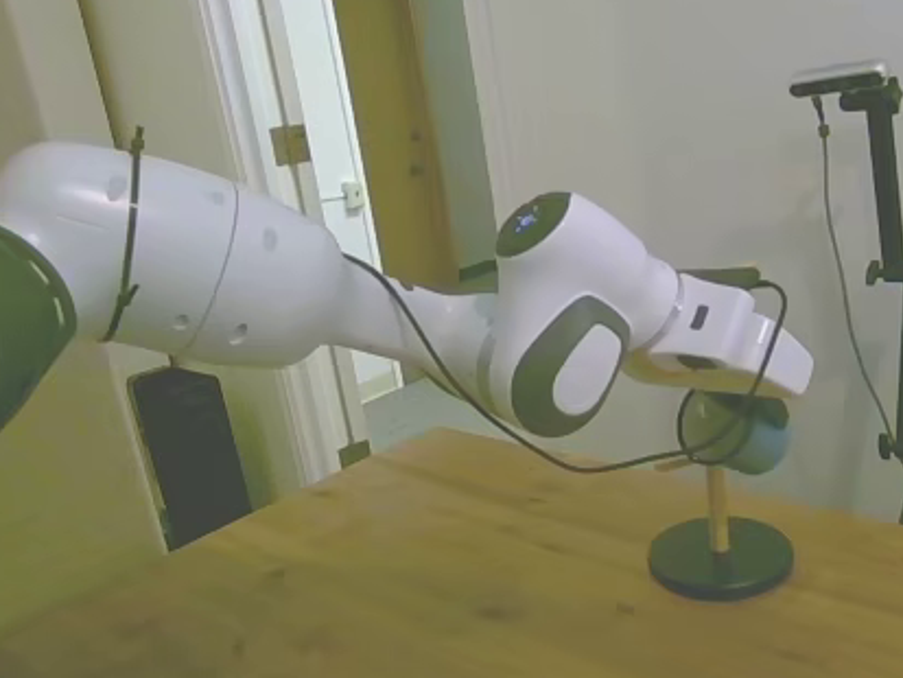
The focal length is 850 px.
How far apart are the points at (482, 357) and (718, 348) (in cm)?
18.0
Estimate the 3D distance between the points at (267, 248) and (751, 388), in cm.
41.5
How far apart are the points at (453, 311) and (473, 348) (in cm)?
5.3
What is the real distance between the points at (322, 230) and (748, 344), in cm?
33.6
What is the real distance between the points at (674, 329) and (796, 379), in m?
0.11
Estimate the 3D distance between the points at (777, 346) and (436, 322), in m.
0.27
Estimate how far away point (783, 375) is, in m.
0.67
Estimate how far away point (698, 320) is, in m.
0.67
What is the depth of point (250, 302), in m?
0.47
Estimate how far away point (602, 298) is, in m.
0.62
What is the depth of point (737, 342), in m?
0.66
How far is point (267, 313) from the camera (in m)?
0.48
